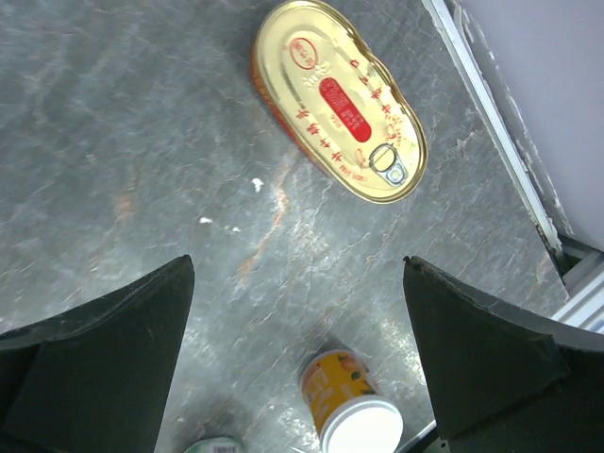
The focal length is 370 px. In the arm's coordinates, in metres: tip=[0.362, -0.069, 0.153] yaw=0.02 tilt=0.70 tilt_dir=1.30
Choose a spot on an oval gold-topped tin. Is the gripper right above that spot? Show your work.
Oval gold-topped tin: at (334, 96)
Going straight down, the gripper lands at: (254, 210)
Gap right in the image ≈ 0.046 m
Gap up in the image ≈ 0.079 m
Image right, in the arm's axes = (cos(yaw), sin(yaw)) = (cos(0.02), sin(0.02)) = (1.000, 0.020)
Image up, in the arm's axes = (-sin(yaw), cos(yaw)) = (-0.020, 1.000)
Move = gap right * image right + gap up * image up = 0.046 * (1.000, 0.020) + 0.079 * (-0.020, 1.000) = (0.044, 0.080) m
New position = tip + move = (0.362, -0.069) + (0.044, 0.080) = (0.406, 0.011) m
Length of the move = sqrt(0.044^2 + 0.080^2) = 0.091 m
Lined up (within 0.02 m)? 0.091 >= 0.02, so no
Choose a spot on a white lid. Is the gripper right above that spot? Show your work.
White lid: at (365, 425)
Going straight down, the gripper lands at: (254, 210)
Gap right in the image ≈ 0.070 m
Gap up in the image ≈ -0.153 m
Image right, in the arm's axes = (cos(yaw), sin(yaw)) = (cos(0.02), sin(0.02)) = (1.000, 0.020)
Image up, in the arm's axes = (-sin(yaw), cos(yaw)) = (-0.020, 1.000)
Move = gap right * image right + gap up * image up = 0.070 * (1.000, 0.020) + (-0.153) * (-0.020, 1.000) = (0.073, -0.152) m
New position = tip + move = (0.362, -0.069) + (0.073, -0.152) = (0.435, -0.221) m
Length of the move = sqrt(0.073^2 + (-0.152)^2) = 0.169 m
Lined up (within 0.02 m)? 0.169 >= 0.02, so no
